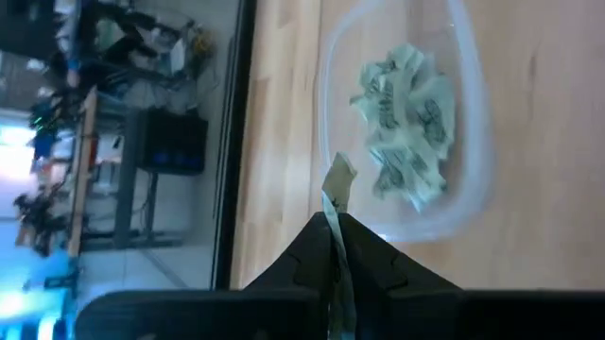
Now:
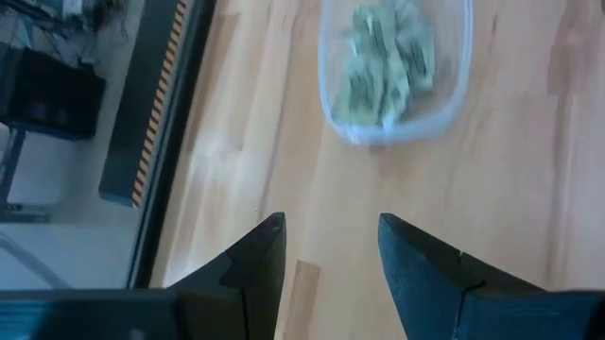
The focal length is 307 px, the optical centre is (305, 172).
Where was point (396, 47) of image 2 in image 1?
[408, 112]
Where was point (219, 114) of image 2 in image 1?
[262, 182]
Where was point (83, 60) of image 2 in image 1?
[189, 107]
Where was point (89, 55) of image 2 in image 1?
[193, 101]
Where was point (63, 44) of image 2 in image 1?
[174, 97]
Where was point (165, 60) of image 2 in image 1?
[250, 94]
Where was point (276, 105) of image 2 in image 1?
[306, 173]
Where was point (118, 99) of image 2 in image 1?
[218, 135]
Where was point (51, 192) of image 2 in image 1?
[181, 220]
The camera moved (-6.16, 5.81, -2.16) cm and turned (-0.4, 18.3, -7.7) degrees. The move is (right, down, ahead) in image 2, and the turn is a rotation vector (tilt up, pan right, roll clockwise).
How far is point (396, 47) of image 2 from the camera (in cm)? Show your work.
Same point in image 1: (408, 112)
Lens distortion: small
Without the rotation = (408, 112) rotated by (0.4, -18.3, 7.7) degrees = (313, 120)
Parallax in x = 313 − 396 = -83 px
Pixels from centre = 313 − 305 = 8 px
Depth = (focal length × move right − pixels from centre × move ahead) / parallax = (307 × (-6.16) − 8 × (-2.16)) / (-83) = (-1891.12 − (-17.28)) / (-83) = -1873.84 / (-83) = 22.6 cm
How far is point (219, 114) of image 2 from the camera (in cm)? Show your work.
Same point in image 1: (262, 182)
Lens distortion: small
Without the rotation = (262, 182) rotated by (0.4, -18.3, 7.7) degrees = (153, 167)
Parallax in x = 153 − 219 = -66 px
Pixels from centre = 153 − 305 = -152 px
Depth = (focal length × move right − pixels from centre × move ahead) / parallax = (307 × (-6.16) − (-152) × (-2.16)) / (-66) = (-1891.12 − 328.32) / (-66) = -2219.44 / (-66) = 33.6 cm
